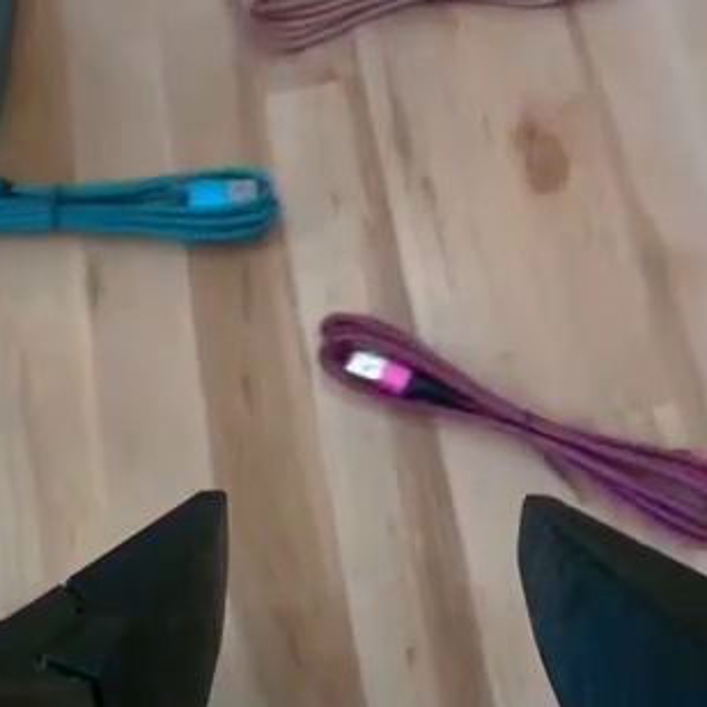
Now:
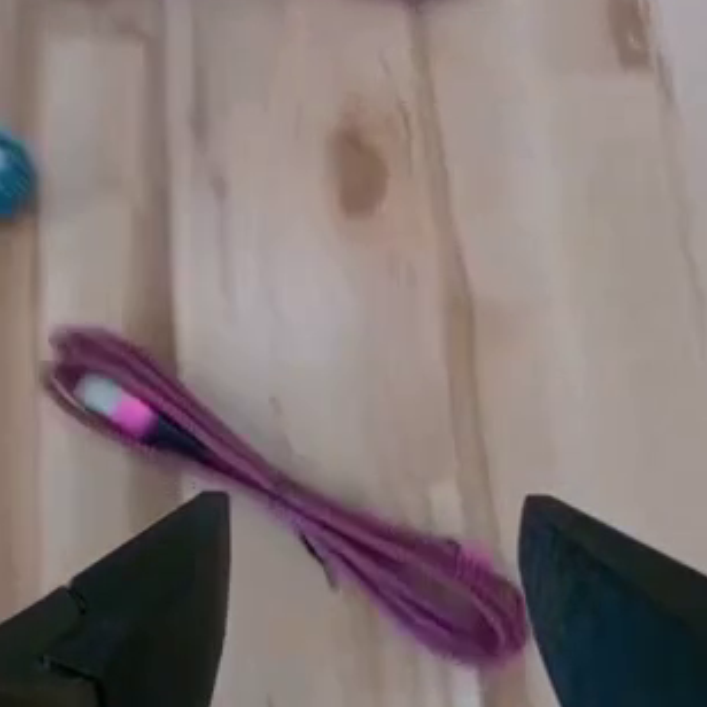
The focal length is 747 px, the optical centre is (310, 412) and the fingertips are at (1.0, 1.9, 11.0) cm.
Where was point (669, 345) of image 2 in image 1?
out of view
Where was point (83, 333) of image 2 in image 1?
[339, 317]
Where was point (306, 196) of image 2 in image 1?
[500, 183]
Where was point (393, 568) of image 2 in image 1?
[636, 476]
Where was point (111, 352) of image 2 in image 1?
[365, 329]
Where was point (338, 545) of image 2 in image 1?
[585, 460]
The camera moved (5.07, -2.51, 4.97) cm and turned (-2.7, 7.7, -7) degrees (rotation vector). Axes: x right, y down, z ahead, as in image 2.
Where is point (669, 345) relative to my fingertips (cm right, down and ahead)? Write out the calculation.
Same point in image 1: out of view, so can't triangulate
Depth ≈ 25.4 cm
Right of the camera = (x - centre x) * depth / focal length = (669 - 310) * 25.4 / 747 = 12.2 cm
Down from the camera = (y - centre y) * depth / focal length = (345 - 412) * 25.4 / 747 = -2.3 cm
Offset = (right, down, depth) - fingertips = (12.2, -2.3, 25.4) - (1.0, 1.9, 11.0) = (11.2, -4.2, 14.4) cm
Between the fingers? no
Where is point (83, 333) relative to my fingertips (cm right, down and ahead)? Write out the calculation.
Same point in image 1: (339, 317)
Lens distortion: small
With the camera's turn undone = (339, 317) rotated by (2.7, -7.7, 7) degrees = (252, 279)
Shift in x = 252 - 83 = 169 px
Pixels from centre = 252 - 310 = -58 px
Depth = (focal length * move right - pixels from centre * move ahead) / shift = (747 * 5.07 - (-58) * 4.97) / 169 = (3787.29 - (-288.26)) / 169 = 4075.55 / 169 = 24.1 cm
Right of the camera = (x - centre x) * depth / focal length = (83 - 310) * 24.1 / 747 = -7.3 cm
Down from the camera = (y - centre y) * depth / focal length = (333 - 412) * 24.1 / 747 = -2.5 cm
Offset = (right, down, depth) - fingertips = (-7.3, -2.5, 24.1) - (1.0, 1.9, 11.0) = (-8.3, -4.4, 13.1) cm
Between the fingers? no
